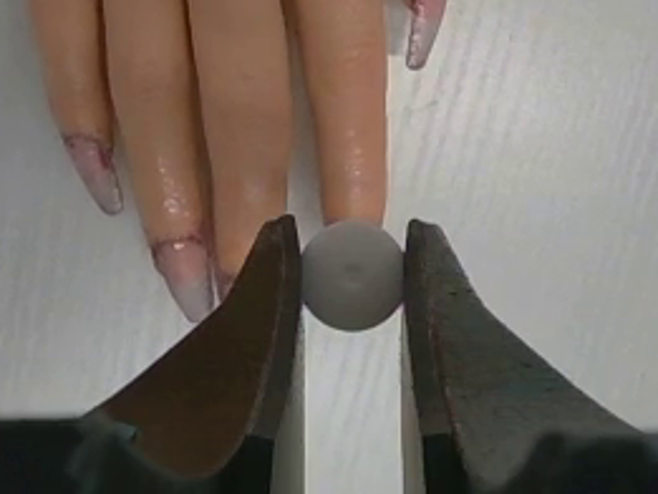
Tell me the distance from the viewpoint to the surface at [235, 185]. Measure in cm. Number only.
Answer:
19.3
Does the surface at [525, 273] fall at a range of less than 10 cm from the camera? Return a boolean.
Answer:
False
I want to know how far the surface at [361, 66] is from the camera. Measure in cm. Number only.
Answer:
18.4
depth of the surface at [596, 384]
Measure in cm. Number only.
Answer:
24.7
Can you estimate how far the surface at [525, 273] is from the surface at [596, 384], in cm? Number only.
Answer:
3.6
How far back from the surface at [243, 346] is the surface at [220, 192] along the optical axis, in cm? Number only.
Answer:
9.7
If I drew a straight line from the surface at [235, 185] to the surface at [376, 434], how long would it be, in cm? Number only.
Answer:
7.8
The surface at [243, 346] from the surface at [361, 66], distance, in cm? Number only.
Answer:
9.7
